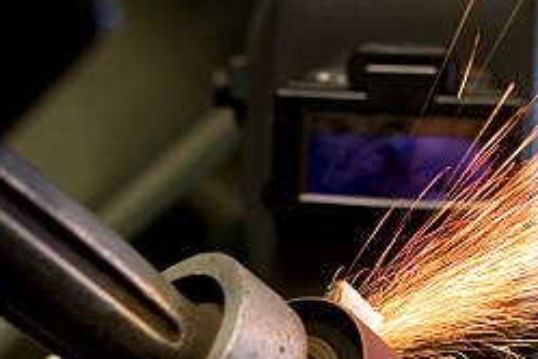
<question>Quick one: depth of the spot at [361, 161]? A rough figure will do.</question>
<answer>0.61 metres</answer>
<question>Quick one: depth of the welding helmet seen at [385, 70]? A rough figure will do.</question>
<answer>0.58 metres</answer>
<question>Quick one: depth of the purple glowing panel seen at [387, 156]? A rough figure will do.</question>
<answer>0.61 metres</answer>
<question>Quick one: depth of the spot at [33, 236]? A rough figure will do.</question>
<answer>0.29 metres</answer>
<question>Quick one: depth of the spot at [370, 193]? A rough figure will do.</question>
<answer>0.61 metres</answer>
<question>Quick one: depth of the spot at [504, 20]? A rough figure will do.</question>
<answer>0.62 metres</answer>
